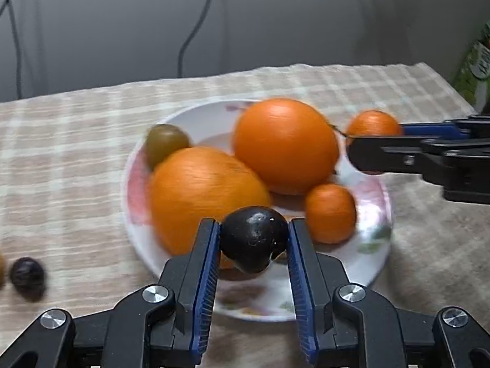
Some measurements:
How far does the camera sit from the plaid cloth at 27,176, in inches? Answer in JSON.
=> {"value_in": 8.9}
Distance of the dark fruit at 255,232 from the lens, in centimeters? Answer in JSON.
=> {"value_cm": 11.5}
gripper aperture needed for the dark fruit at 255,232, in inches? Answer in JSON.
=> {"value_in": 0.9}
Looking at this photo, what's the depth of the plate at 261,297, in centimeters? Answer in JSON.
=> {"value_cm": 17.1}
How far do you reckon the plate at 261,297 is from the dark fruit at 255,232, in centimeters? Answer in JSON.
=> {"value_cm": 7.7}
